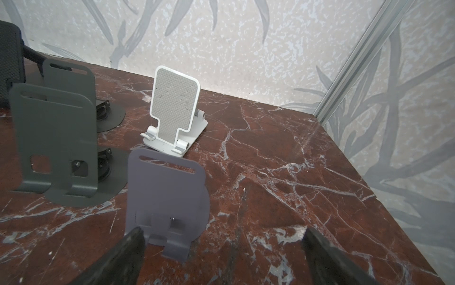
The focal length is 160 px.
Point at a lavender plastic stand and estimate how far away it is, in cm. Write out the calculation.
Pixel: (168, 202)
Endpoints: (165, 256), (170, 155)
Apparent size = √((170 − 165)² + (256 − 155)²) = 101 px
Real size ≈ 8.2 cm
Depth = focal length × real size / apparent size = 160 × 8.2 / 101 = 13.0 cm
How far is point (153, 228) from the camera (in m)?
0.143
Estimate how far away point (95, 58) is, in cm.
41.6
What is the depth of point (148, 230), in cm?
14.3
